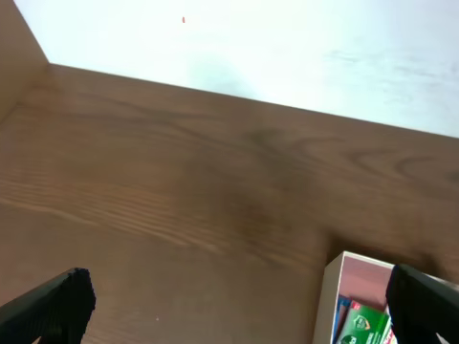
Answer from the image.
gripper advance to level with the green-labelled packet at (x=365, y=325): 21.9 centimeters
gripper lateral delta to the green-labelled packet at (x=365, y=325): right: 18.5 centimeters
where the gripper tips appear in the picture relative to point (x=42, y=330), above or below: above
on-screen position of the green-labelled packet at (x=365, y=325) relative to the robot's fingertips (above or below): below
